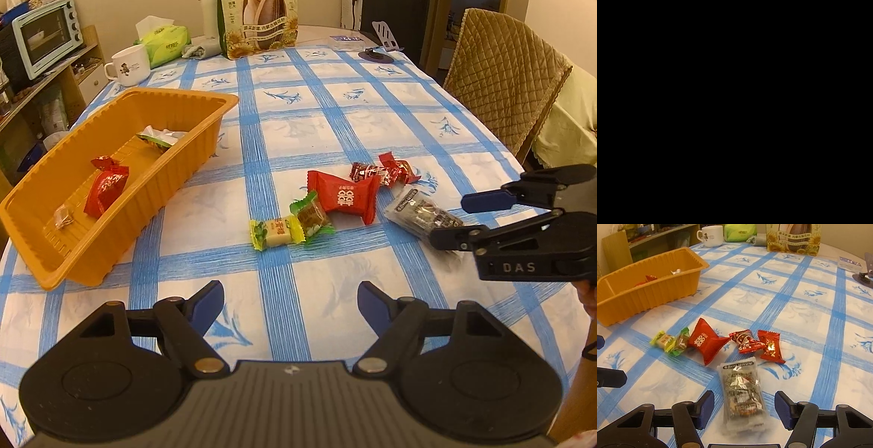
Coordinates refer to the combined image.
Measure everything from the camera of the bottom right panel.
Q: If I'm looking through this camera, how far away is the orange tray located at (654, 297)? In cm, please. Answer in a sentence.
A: From where the picture was taken, the orange tray located at (654, 297) is about 32.6cm away.
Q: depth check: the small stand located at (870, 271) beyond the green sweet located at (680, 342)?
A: yep
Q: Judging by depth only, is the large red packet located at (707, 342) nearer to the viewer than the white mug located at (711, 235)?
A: yep
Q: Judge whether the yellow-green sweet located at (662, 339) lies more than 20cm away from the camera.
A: yep
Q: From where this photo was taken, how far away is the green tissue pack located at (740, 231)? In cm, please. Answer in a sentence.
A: From the viewpoint of this photo, the green tissue pack located at (740, 231) is 67.6cm away.
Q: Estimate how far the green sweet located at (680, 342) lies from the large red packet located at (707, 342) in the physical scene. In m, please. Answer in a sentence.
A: The segment joining the large red packet located at (707, 342) and the green sweet located at (680, 342) has a length of 0.040m.
